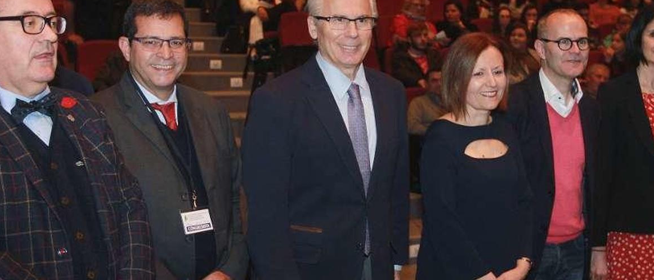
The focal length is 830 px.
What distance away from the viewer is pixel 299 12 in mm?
7934

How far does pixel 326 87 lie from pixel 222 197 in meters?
0.47

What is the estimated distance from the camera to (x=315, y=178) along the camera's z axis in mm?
2463

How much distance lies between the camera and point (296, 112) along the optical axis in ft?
8.08

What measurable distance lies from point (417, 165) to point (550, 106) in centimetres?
281

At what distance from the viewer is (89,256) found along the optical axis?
1979 millimetres

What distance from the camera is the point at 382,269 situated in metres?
2.56

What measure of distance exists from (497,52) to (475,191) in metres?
0.47

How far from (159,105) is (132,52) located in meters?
0.18

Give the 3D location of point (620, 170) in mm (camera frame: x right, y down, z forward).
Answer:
(1139, 120, 3232)

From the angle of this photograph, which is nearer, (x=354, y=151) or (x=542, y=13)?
(x=354, y=151)

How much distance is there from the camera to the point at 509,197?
8.94 feet

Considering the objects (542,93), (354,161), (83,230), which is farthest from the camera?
(542,93)

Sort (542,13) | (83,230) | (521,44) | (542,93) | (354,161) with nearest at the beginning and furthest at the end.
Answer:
(83,230) < (354,161) < (542,93) < (521,44) < (542,13)

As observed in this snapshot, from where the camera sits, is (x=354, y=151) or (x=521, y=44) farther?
(x=521, y=44)

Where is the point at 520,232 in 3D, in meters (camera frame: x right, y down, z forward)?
(0.64, 0.31, 2.77)

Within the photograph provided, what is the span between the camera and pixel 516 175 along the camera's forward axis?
109 inches

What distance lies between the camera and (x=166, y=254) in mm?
2446

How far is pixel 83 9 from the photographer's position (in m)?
6.51

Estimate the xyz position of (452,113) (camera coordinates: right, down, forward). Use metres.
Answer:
(0.42, -0.09, 2.82)

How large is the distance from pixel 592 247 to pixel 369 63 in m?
4.40

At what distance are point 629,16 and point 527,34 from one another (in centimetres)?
273
